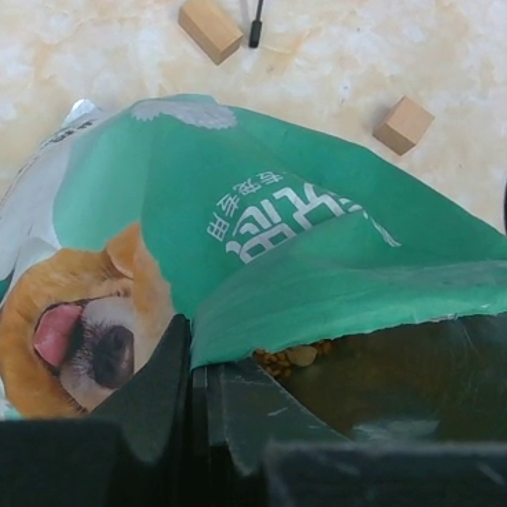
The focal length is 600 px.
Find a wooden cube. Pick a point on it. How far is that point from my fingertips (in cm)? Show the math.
Where the fingertips would meet: at (202, 325), depth ≈ 14.9 cm
Wooden cube: at (203, 19), depth ≈ 47.4 cm
Ahead = object depth - fingertip depth = 47.4 - 14.9 = 32.5 cm
Right of the fingertips ≈ 0.0 cm
Down from the fingertips ≈ -20.1 cm
Total distance = sqrt(ahead^2 + right^2 + down^2) = sqrt(32.5^2 + 0.0^2 + (-20.1)^2) = 38.2 cm
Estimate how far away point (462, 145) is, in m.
0.503
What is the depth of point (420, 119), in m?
0.471
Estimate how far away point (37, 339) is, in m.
0.205
